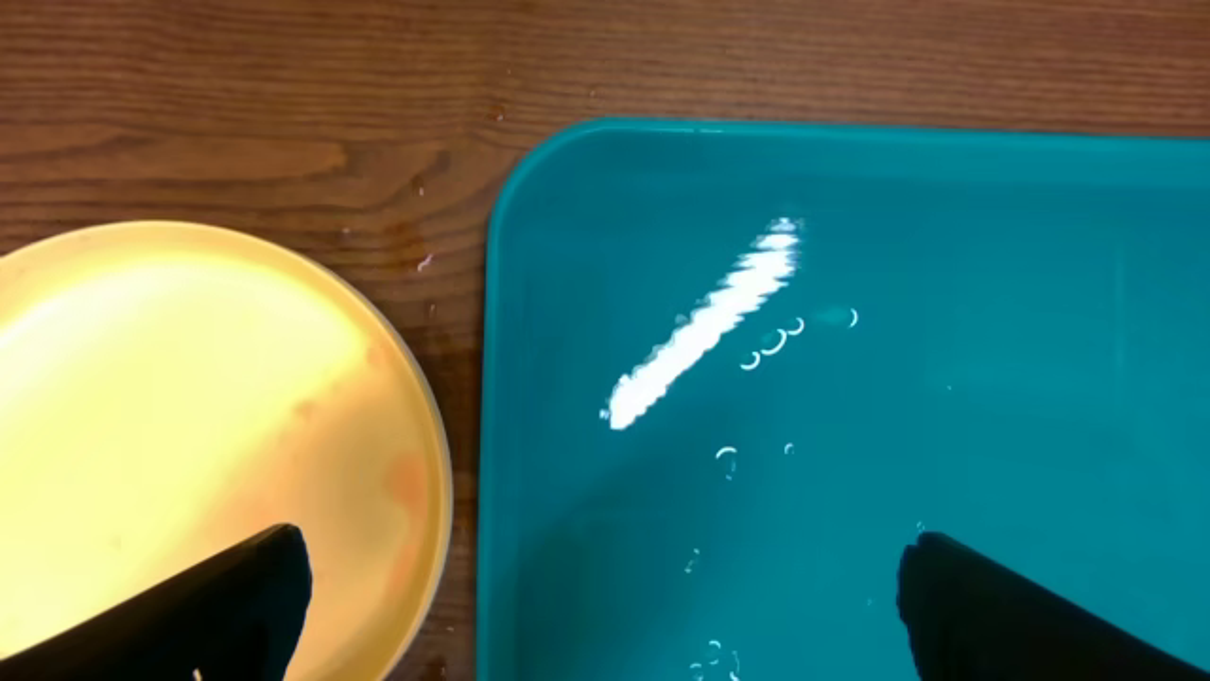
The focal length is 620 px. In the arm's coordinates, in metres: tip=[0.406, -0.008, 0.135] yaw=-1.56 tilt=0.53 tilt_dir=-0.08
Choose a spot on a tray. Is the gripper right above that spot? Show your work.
Tray: pixel (851, 381)
Where the gripper would land: (585, 456)
Error right in the image ≈ 0.104 m
Error up in the image ≈ 0.029 m
Image right, in the arm's axes = (cos(yaw), sin(yaw)) = (cos(-1.56), sin(-1.56)) = (0.011, -1.000)
Image up, in the arm's axes = (-sin(yaw), cos(yaw)) = (1.000, 0.011)
Move = error right × image right + error up × image up = 0.104 × (0.011, -1.000) + 0.029 × (1.000, 0.011) = (0.030, -0.104) m
New position = tip + move = (0.406, -0.008) + (0.030, -0.104) = (0.436, -0.112) m
Length of the move = √(0.030² + (-0.104)²) = 0.108 m
Lined up (within 0.02 m)? 0.108 ≥ 0.02, so no
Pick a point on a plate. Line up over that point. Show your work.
Plate: pixel (180, 405)
Where the gripper would land: (585, 456)
Error right in the image ≈ -0.148 m
Error up in the image ≈ 0.018 m
Image right, in the arm's axes = (cos(yaw), sin(yaw)) = (cos(-1.56), sin(-1.56)) = (0.011, -1.000)
Image up, in the arm's axes = (-sin(yaw), cos(yaw)) = (1.000, 0.011)
Move = error right × image right + error up × image up = -0.148 × (0.011, -1.000) + 0.018 × (1.000, 0.011) = (0.016, 0.148) m
New position = tip + move = (0.406, -0.008) + (0.016, 0.148) = (0.422, 0.140) m
Length of the move = √(0.016² + 0.148²) = 0.149 m
Already lined up (within 0.02 m)? 0.149 ≥ 0.02, so no
